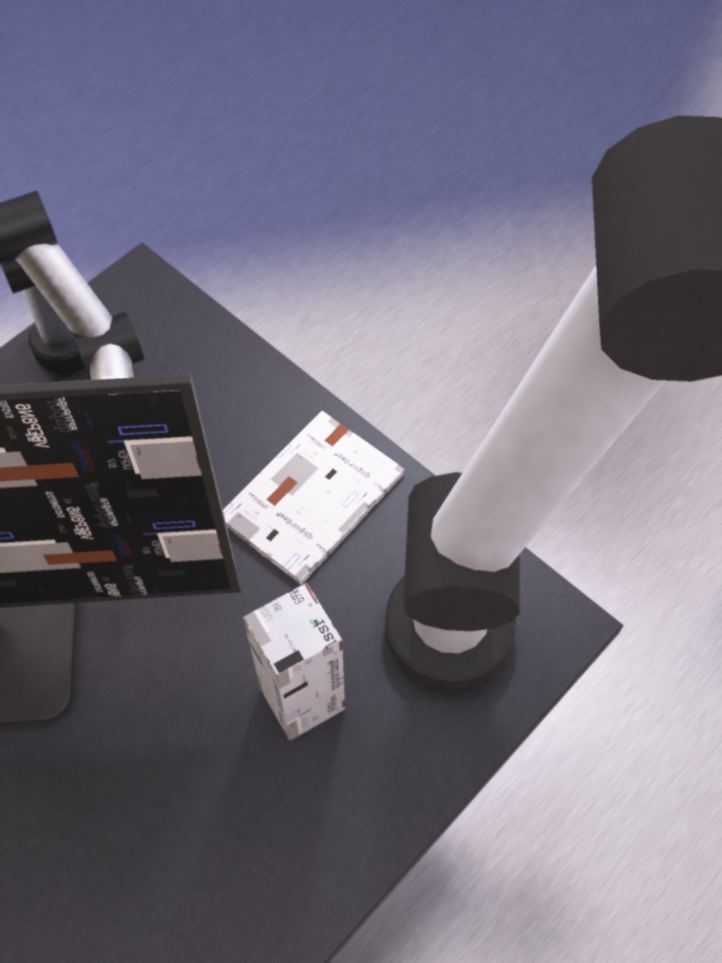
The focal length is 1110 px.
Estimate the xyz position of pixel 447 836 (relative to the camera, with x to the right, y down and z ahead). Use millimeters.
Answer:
(153, 626, 1963)

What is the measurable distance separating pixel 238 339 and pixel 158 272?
159 mm

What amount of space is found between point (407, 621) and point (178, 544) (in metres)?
0.304

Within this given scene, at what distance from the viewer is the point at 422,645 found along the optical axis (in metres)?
1.200

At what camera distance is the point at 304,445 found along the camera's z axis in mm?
1348

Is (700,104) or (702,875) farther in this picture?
(700,104)

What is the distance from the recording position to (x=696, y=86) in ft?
9.446

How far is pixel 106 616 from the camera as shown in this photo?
1254 mm

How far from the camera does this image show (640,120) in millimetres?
2818

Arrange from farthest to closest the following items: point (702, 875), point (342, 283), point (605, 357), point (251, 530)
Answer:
point (342, 283) > point (702, 875) > point (251, 530) > point (605, 357)

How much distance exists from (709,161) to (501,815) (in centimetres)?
154.6

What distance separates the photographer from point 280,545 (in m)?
1.282

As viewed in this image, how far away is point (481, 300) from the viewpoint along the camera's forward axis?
8.336ft

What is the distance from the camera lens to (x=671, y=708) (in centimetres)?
207.6

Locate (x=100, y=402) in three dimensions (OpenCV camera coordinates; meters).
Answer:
(-0.191, -0.058, 0.814)

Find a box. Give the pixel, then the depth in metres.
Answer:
(297, 660), 1.010 metres

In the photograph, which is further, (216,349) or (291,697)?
(216,349)

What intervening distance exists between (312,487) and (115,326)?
0.294m
